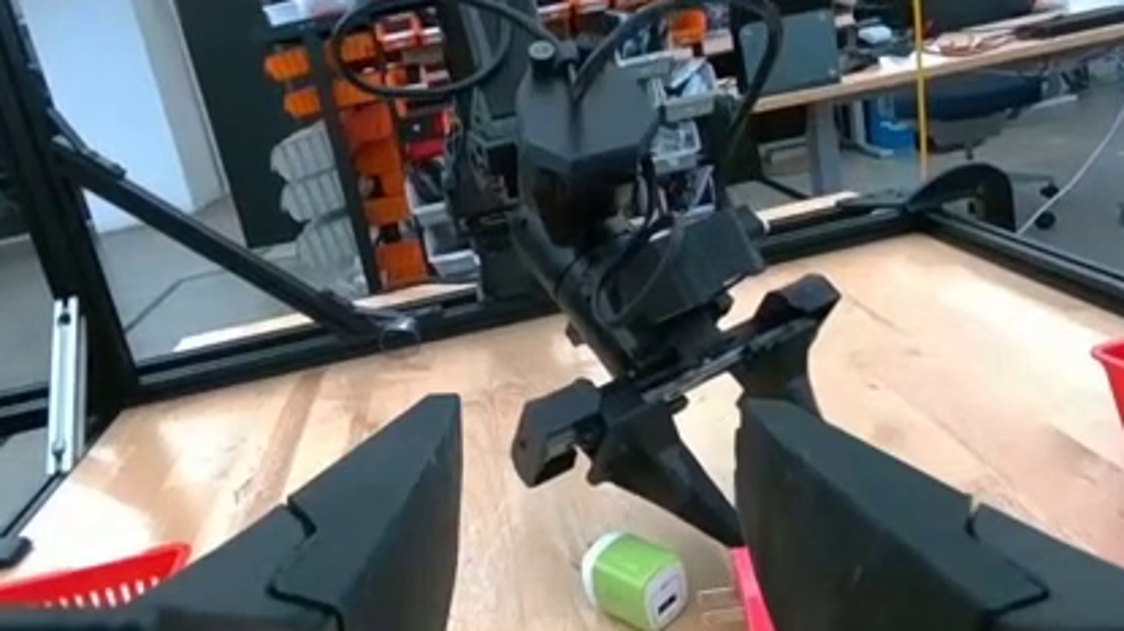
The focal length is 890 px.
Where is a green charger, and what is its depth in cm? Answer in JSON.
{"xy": [629, 570], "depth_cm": 36.0}
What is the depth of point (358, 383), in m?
0.68
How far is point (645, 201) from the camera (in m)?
0.42
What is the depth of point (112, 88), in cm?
441.5
